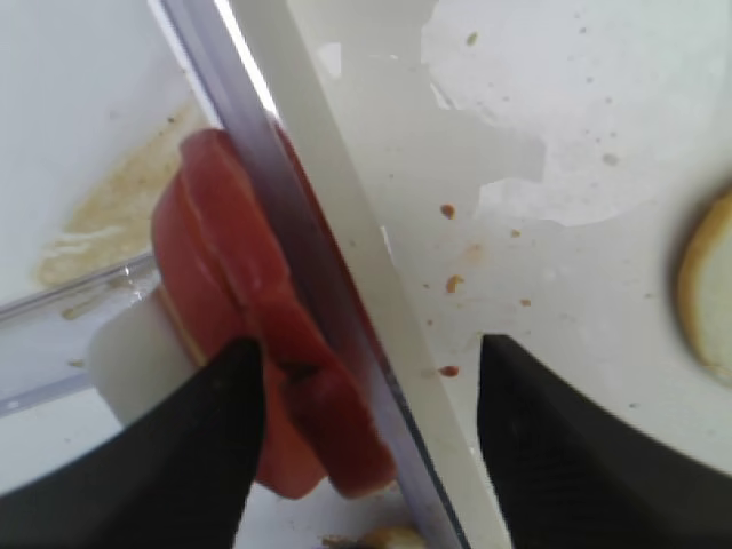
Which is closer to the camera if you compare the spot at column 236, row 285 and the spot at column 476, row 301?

the spot at column 236, row 285

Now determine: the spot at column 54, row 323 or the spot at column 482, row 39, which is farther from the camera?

the spot at column 54, row 323

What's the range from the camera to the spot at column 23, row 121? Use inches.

6.0 inches

